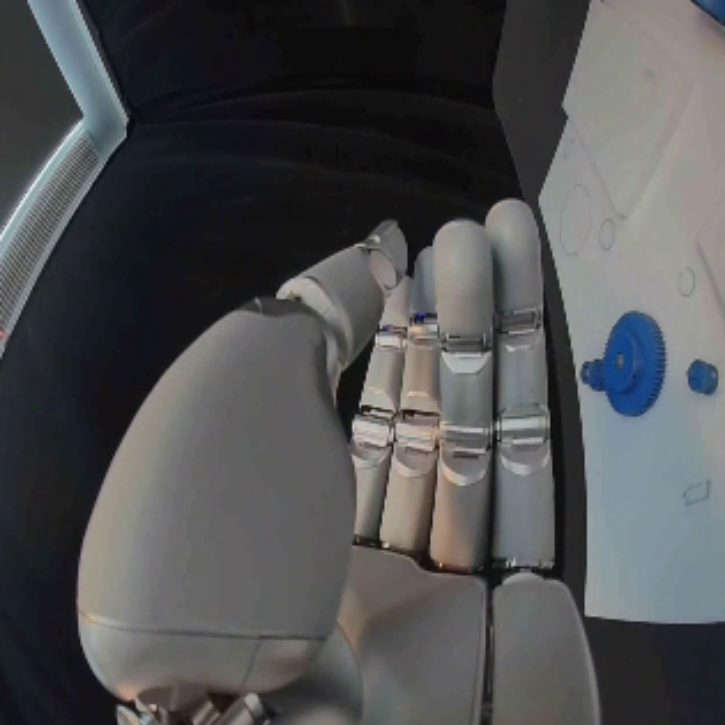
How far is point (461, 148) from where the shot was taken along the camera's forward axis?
90.9cm

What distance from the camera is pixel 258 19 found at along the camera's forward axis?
3.096ft

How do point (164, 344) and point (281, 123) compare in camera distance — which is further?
point (281, 123)

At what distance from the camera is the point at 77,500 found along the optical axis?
52.3cm

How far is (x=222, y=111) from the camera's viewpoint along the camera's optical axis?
114.5 cm

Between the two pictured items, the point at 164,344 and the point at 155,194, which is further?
the point at 155,194

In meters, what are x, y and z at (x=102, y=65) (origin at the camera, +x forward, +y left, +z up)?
(1.056, 1.440, 1.404)

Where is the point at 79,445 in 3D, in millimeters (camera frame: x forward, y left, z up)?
(574, 720, -176)

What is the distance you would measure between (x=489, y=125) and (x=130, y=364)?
1.307 metres

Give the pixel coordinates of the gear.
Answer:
(631,364)

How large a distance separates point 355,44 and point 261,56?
0.432 metres

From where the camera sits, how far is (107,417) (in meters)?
0.604

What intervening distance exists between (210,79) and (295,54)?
478mm

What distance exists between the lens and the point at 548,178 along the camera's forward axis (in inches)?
13.66

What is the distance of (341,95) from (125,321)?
1.048 m

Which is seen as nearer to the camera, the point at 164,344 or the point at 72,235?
the point at 164,344

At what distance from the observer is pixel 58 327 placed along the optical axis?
2.362 feet

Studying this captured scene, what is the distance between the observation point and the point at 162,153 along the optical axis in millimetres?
1065
